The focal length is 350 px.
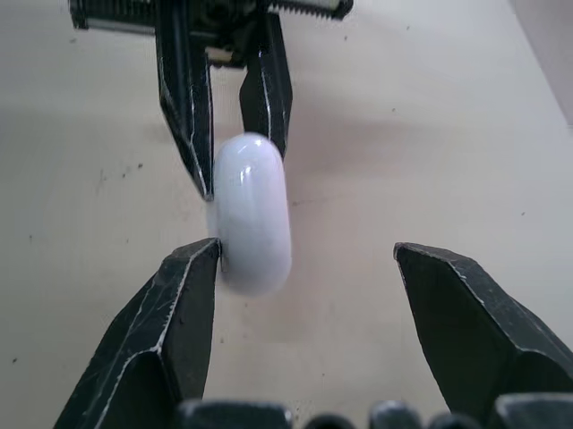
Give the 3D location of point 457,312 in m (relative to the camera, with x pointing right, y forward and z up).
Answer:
(0.035, 0.073, -0.020)

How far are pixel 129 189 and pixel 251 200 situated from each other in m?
0.102

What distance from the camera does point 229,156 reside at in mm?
105

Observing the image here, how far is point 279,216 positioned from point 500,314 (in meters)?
0.060

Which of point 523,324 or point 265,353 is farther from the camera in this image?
point 265,353

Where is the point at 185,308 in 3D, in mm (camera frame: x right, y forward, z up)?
(-20, 70, -19)

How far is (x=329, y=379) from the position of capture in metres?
0.150

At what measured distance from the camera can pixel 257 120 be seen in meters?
0.125

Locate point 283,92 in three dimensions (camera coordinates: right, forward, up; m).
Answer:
(-0.002, 0.130, 0.045)

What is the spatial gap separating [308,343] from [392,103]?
0.162 metres

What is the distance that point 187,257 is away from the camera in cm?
8.2

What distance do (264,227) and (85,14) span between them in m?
0.105

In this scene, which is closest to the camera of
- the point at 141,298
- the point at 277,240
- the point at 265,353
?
the point at 141,298

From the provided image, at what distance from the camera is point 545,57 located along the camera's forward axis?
281 millimetres

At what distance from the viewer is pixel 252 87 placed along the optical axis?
5.09 inches

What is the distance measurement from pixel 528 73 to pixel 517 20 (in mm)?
60

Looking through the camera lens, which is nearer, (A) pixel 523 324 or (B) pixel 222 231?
(A) pixel 523 324

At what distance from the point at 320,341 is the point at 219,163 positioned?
9.3cm

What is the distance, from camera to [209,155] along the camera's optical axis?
0.112 metres

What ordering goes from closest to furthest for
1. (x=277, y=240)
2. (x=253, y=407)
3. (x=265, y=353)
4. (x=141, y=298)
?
(x=253, y=407) < (x=141, y=298) < (x=277, y=240) < (x=265, y=353)

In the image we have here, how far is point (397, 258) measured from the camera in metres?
0.104

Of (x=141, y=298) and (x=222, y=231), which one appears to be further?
(x=222, y=231)

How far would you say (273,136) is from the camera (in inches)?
4.78
